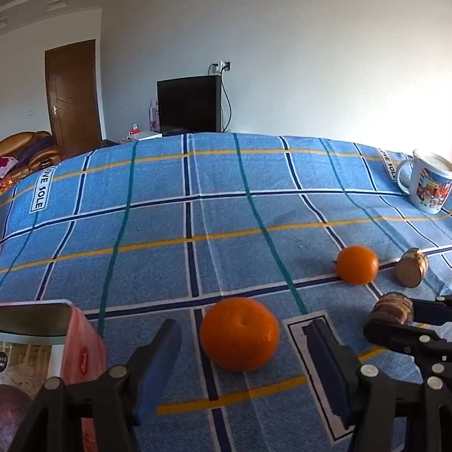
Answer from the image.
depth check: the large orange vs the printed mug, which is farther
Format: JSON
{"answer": "printed mug"}
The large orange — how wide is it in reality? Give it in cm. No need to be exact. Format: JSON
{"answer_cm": 5}
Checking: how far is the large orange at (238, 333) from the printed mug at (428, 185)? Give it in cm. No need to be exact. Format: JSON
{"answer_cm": 41}
